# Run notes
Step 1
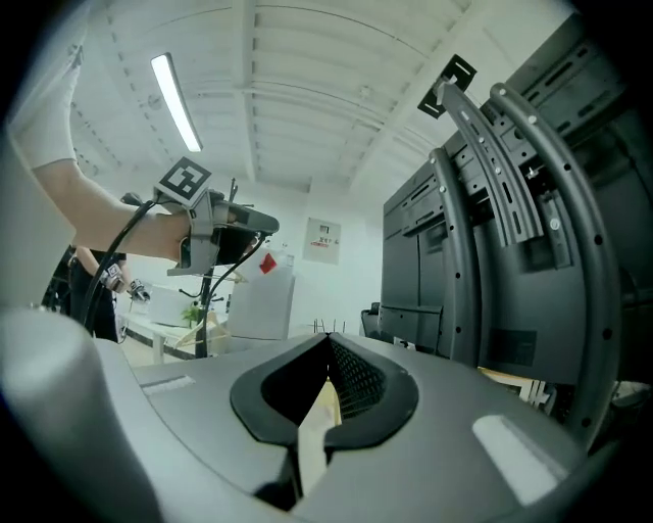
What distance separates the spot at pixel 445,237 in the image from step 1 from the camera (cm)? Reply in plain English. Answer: Maybe 39 centimeters.
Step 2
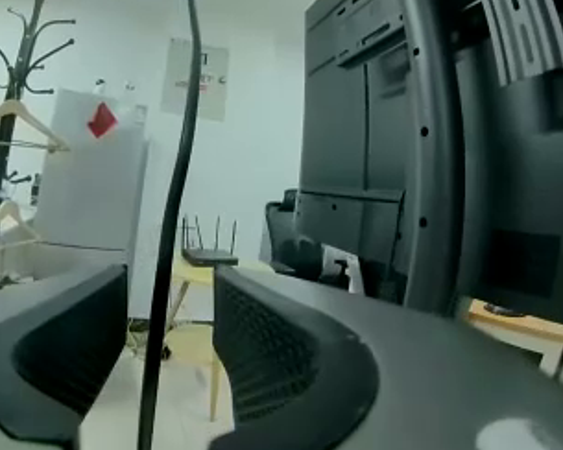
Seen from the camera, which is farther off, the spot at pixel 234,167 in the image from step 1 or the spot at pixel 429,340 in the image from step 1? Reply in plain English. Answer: The spot at pixel 234,167 in the image from step 1, I'd say.
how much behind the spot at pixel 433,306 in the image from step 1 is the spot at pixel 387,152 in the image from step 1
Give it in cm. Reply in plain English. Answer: by 129 centimeters
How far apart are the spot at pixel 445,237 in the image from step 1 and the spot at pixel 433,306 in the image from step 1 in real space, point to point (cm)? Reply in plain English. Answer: Approximately 21 centimeters.
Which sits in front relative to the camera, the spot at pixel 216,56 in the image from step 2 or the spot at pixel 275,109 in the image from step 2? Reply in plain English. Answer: The spot at pixel 216,56 in the image from step 2 sits closer.
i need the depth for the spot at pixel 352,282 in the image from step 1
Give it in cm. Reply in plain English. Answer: Looks like 201 centimeters.
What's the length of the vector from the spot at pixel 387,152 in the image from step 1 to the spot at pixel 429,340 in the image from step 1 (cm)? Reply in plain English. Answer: Straight line: 211 centimeters.
